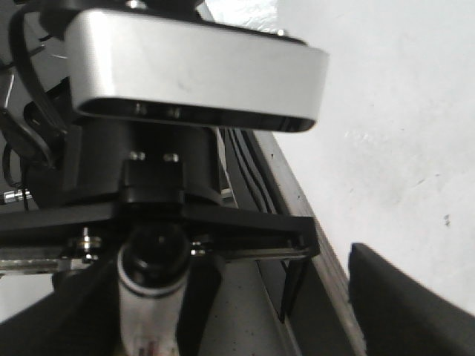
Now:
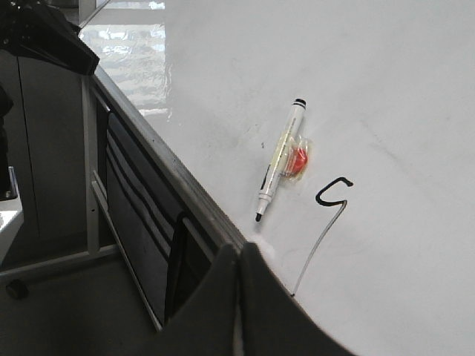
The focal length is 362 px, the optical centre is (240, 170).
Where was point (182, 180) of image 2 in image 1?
hidden
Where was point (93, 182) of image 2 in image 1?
hidden
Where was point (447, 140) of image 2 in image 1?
out of view
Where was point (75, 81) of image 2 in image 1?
hidden
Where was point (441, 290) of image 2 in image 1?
out of view
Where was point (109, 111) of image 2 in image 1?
hidden
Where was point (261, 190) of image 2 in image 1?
hidden
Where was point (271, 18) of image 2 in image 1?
out of view
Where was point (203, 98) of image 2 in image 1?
[347, 100]
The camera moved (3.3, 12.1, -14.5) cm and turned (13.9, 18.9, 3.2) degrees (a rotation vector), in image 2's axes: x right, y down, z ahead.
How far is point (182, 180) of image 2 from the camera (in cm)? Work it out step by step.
Same point in image 1: hidden, so can't triangulate
Depth ≈ 44.2 cm
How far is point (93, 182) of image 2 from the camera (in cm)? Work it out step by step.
Same point in image 1: hidden, so can't triangulate
Depth ≈ 113.4 cm
